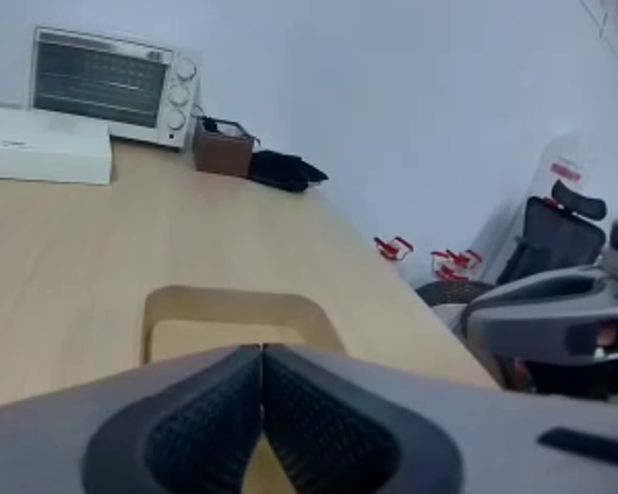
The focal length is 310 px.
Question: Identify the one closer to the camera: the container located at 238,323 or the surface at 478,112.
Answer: container located at 238,323

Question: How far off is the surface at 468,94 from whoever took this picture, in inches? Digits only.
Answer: 50

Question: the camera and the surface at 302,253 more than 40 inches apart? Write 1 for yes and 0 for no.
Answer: 0

